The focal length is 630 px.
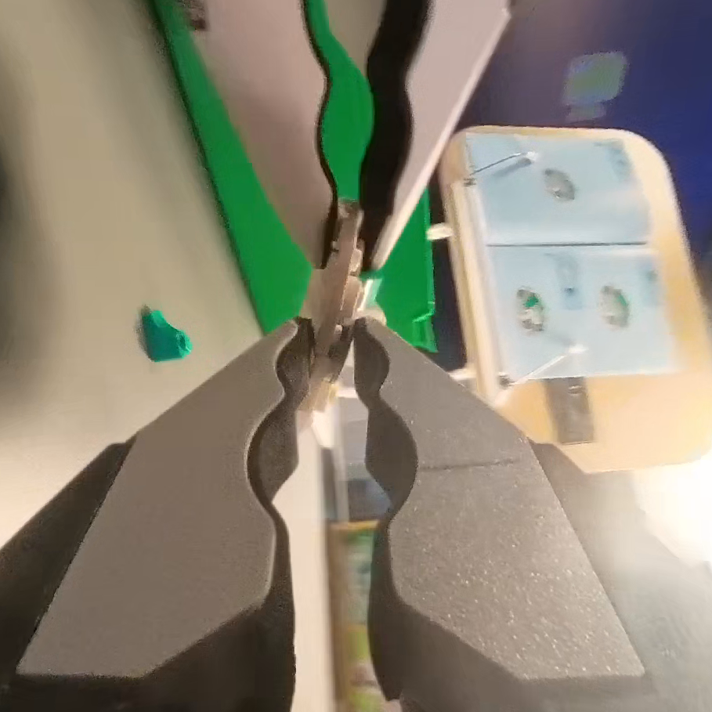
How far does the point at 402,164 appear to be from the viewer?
0.143 m

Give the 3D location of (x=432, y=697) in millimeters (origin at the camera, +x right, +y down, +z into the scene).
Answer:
(8, 40, 71)

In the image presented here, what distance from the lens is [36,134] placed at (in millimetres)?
148

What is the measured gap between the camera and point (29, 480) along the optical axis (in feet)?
0.415

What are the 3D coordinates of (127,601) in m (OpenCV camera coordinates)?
(-0.026, 0.028, 0.070)

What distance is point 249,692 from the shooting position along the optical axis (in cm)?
7.5

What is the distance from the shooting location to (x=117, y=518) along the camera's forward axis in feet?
0.266

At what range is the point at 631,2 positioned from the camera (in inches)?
55.40

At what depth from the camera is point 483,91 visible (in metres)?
1.547

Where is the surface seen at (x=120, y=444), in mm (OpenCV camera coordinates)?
(-36, 14, 94)

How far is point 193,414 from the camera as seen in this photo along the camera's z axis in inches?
4.00

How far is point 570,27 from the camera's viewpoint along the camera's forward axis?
143.8cm
